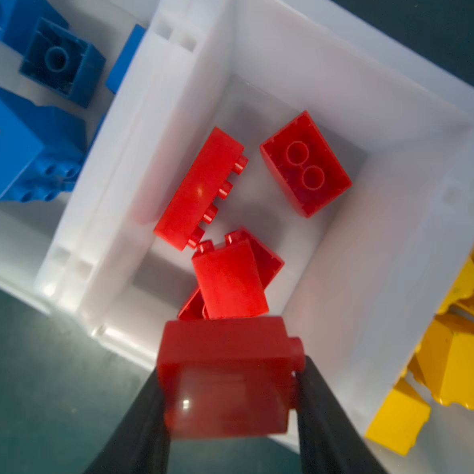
Given the blue brick seen at (18, 143) and the small red studded plastic brick seen at (311, 177), the farther one from the lens is the small red studded plastic brick.
Taking depth into account, the yellow brick seen at (399, 420) and the small red studded plastic brick seen at (311, 177) are 0.144 metres apart.
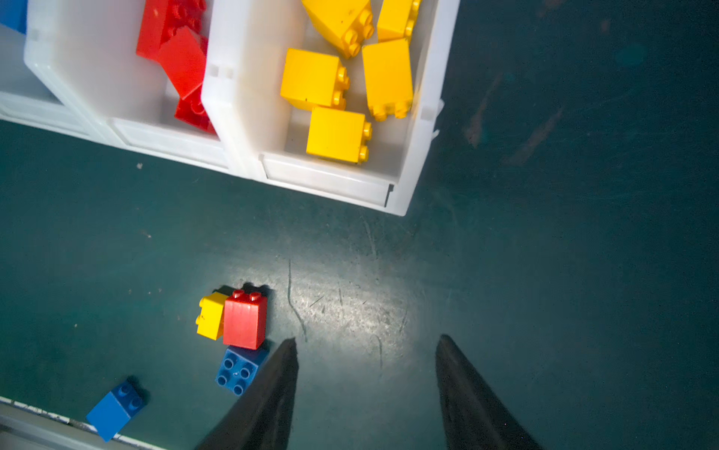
Given the blue brick seen at (118, 407) and the yellow brick seen at (340, 130), the farther one from the lens is the blue brick.
Taking depth into account, the yellow brick seen at (340, 130) and the blue brick seen at (118, 407) are 0.318 metres apart.
